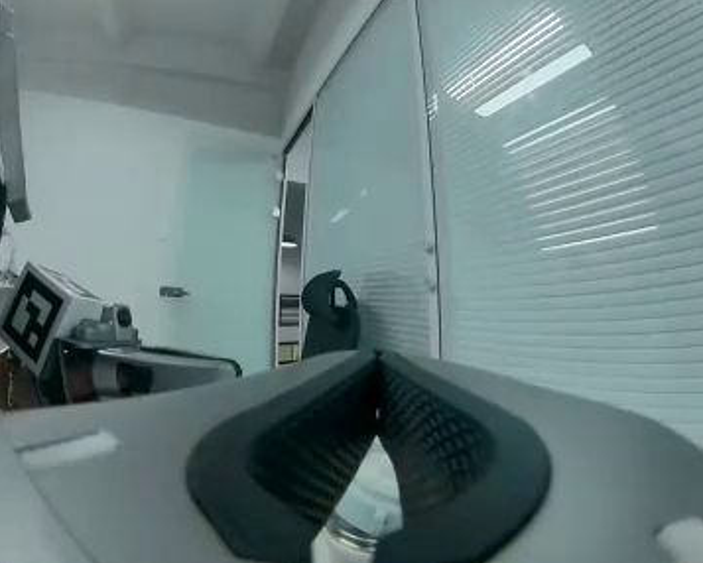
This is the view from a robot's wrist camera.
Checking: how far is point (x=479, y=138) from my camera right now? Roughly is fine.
59 centimeters.

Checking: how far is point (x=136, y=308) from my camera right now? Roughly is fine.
203 centimeters.

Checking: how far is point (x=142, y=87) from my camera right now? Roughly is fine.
198 centimeters.

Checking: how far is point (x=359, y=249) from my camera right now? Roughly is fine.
112 centimeters.

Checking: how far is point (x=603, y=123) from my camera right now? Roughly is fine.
34 centimeters.

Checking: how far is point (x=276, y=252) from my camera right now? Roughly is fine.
248 centimeters.

